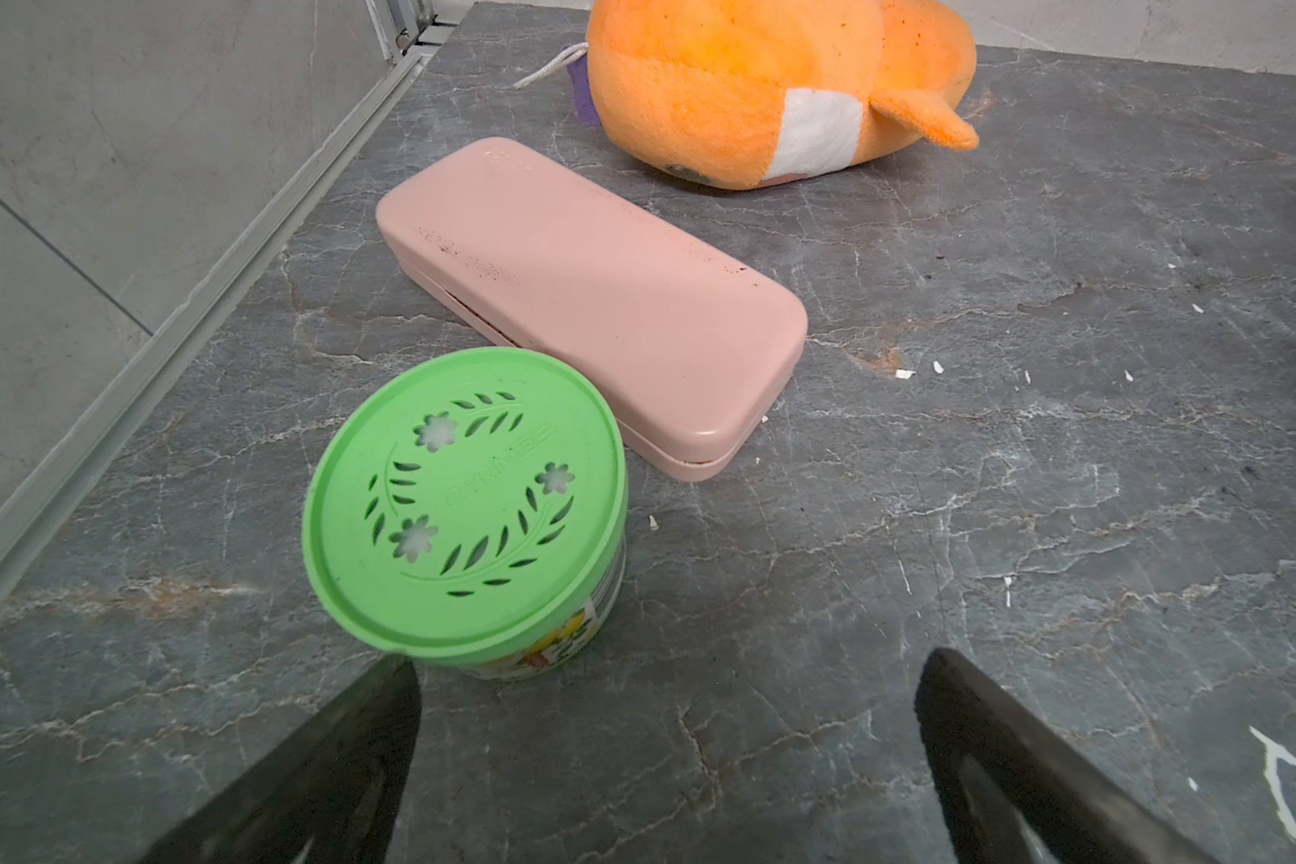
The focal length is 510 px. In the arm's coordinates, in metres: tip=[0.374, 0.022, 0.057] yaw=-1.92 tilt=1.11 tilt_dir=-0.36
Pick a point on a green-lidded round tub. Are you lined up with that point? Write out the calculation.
Green-lidded round tub: at (464, 500)
Spot straight below the gripper: (666, 723)
Offset right in the image ~ -0.044 m
Offset up in the image ~ 0.034 m
Image right, in the arm's axes = (cos(yaw), sin(yaw)) = (cos(-1.92), sin(-1.92)) = (-0.342, -0.940)
Image up, in the arm's axes = (-sin(yaw), cos(yaw)) = (0.940, -0.342)
Move = offset right * image right + offset up * image up = -0.044 * (-0.342, -0.940) + 0.034 * (0.940, -0.342) = (0.047, 0.030) m
Target = tip + move = (0.374, 0.022) + (0.047, 0.030) = (0.421, 0.052) m
Length of the move = sqrt(0.047**2 + 0.030**2) = 0.056 m
Lined up (within 0.02 m)? 0.056 >= 0.02, so no
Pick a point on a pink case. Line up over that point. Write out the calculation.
Pink case: at (587, 302)
Spot straight below the gripper: (666, 723)
Offset right in the image ~ -0.027 m
Offset up in the image ~ 0.110 m
Image right, in the arm's axes = (cos(yaw), sin(yaw)) = (cos(-1.92), sin(-1.92)) = (-0.342, -0.940)
Image up, in the arm's axes = (-sin(yaw), cos(yaw)) = (0.940, -0.342)
Move = offset right * image right + offset up * image up = -0.027 * (-0.342, -0.940) + 0.110 * (0.940, -0.342) = (0.113, -0.012) m
Target = tip + move = (0.374, 0.022) + (0.113, -0.012) = (0.487, 0.010) m
Length of the move = sqrt(0.113**2 + (-0.012)**2) = 0.114 m
Lined up to begin with (within 0.02 m)? 0.114 >= 0.02, so no
